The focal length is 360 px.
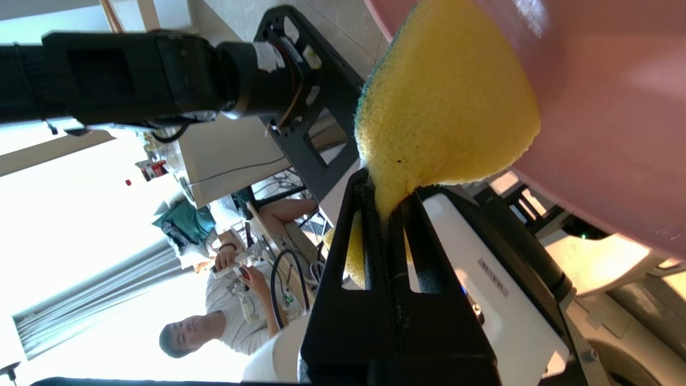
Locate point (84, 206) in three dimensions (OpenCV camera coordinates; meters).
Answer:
(-2.477, 0.133, 3.467)

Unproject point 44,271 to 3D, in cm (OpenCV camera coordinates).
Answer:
(-303.1, 79.8, 366.3)

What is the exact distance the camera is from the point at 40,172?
3.01 meters

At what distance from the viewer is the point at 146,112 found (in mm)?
333

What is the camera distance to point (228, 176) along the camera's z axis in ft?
5.36

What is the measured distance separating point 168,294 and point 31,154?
6.810 ft

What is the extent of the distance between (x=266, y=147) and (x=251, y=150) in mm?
77

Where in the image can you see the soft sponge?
(439, 121)

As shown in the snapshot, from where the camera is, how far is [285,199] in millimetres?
2250

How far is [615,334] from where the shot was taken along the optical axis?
41.16 inches

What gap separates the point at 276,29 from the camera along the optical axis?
446mm

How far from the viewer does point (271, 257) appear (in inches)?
73.42

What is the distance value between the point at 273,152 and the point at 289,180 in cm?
61.5

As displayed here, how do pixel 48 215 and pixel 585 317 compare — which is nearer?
pixel 585 317

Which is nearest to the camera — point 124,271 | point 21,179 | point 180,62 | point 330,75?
point 180,62

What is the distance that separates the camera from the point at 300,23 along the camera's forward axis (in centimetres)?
43.6

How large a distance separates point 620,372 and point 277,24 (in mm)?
1139

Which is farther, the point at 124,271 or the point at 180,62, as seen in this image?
the point at 124,271
